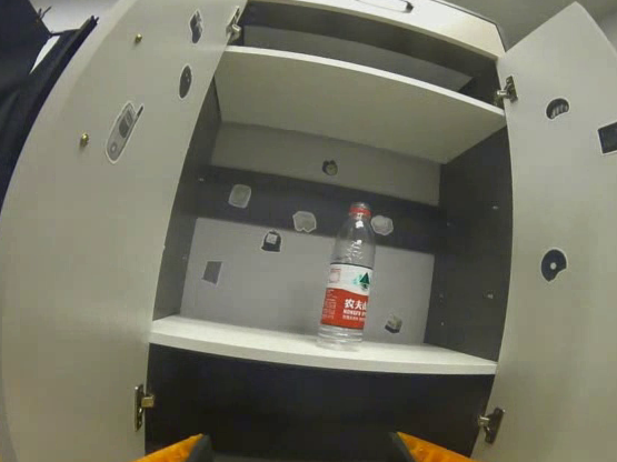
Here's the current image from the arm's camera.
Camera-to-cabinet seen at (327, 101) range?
59 centimetres
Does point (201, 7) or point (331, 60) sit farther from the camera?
Point (331, 60)
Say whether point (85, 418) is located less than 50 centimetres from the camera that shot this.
Yes
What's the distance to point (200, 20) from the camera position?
32 centimetres
